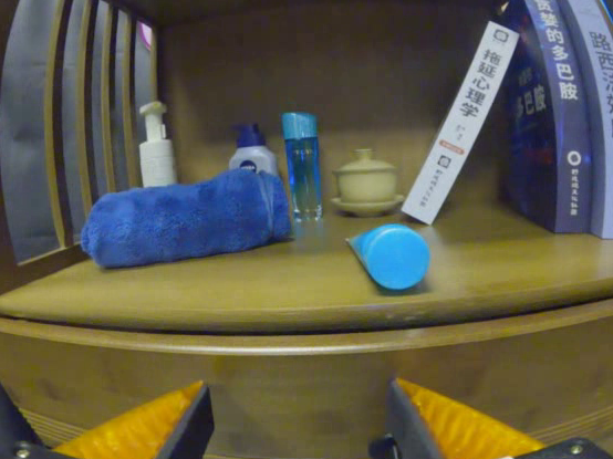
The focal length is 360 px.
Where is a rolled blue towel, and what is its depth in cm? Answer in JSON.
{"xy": [187, 220], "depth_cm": 25.8}
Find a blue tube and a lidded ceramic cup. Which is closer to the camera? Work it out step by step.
Blue tube: at (394, 256), depth ≈ 16.3 cm
Lidded ceramic cup: at (366, 181), depth ≈ 38.0 cm
Compare the depths: 16.3 < 38.0
Answer: blue tube
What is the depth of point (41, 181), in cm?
49.1
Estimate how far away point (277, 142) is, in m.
0.47
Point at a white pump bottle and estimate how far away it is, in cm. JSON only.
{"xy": [155, 148], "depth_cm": 40.2}
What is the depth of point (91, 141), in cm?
31.5
